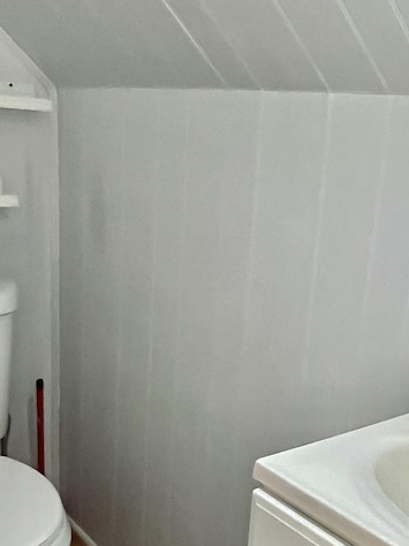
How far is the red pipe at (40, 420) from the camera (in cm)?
227.5
